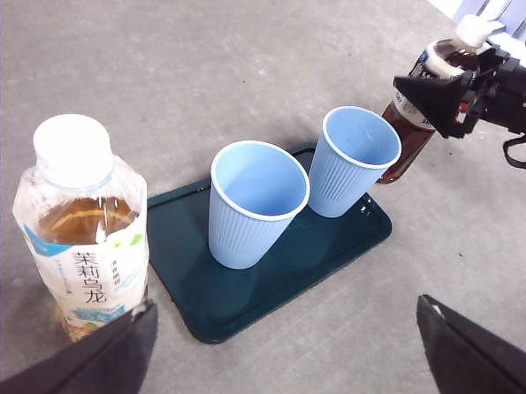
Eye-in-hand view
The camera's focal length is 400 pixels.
Straight-line distance from the fingertips of the gripper to the tray at pixel (217, 299): at most 20 centimeters? Answer: no
Is the tray at pixel (217, 299) closer to the camera or farther from it than the bottle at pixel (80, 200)? Answer: farther
For the tray at pixel (217, 299), the stationary target, which direction must the bottle be moved horizontally in the image? Answer: right
Which way does the tray at pixel (217, 299) have to go in the picture to reach the bottle? Up or down? Answer: up
